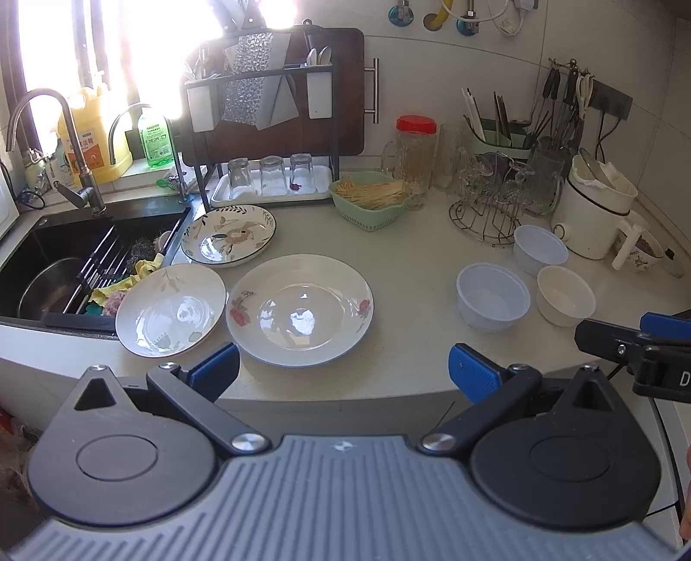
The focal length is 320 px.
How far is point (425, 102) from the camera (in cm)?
68.3
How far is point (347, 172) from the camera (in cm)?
80.7
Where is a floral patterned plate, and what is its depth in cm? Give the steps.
Pixel: (298, 310)
Opposite edges: (226, 310), (373, 310)
Size in the image = 373 - 226 = 147 px
True size: about 20.2 cm
Distance from the camera = focal length * true size / size in the image = 320 * 20.2 / 147 = 44.0 cm
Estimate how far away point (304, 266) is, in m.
0.502
